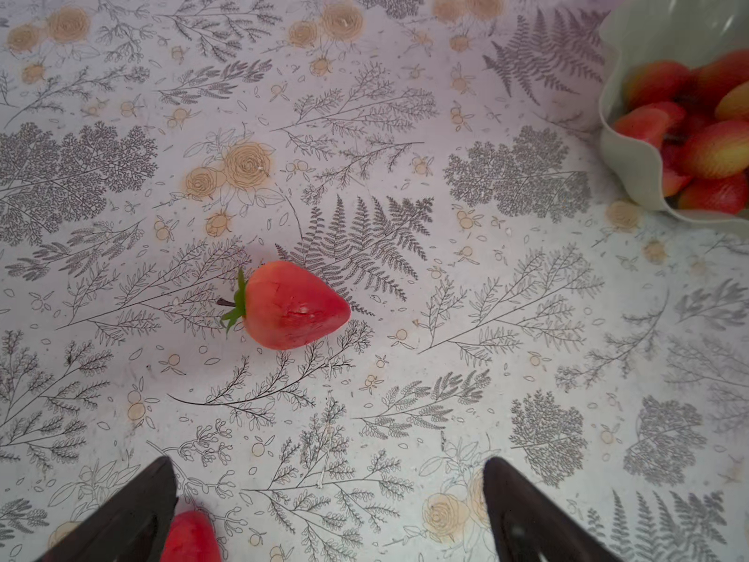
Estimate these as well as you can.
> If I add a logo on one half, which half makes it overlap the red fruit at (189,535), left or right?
left
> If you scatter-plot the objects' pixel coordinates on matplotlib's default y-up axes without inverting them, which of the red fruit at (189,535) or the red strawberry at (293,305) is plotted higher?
the red fruit
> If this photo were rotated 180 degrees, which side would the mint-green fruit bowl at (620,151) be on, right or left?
left
